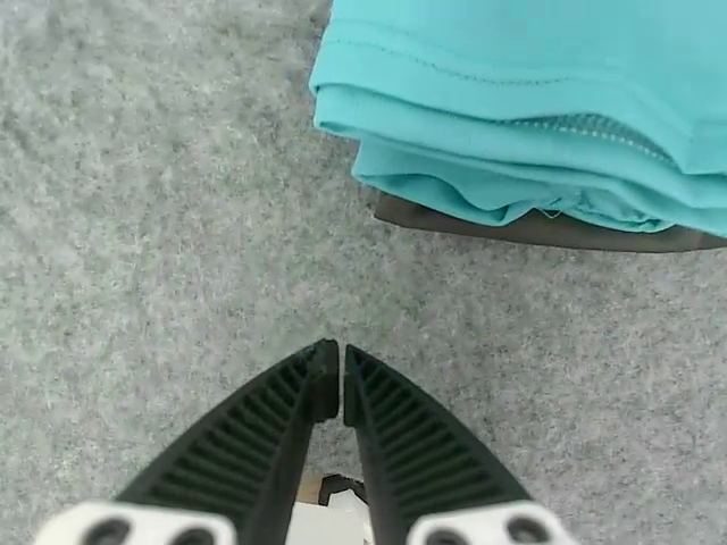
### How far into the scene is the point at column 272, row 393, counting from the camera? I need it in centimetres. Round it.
11 centimetres

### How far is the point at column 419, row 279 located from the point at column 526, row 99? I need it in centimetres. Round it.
9 centimetres

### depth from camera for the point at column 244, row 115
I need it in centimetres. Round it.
19 centimetres

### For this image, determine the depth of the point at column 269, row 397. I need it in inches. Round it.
4 inches

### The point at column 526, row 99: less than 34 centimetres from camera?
yep

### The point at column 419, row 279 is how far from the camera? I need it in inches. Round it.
8 inches

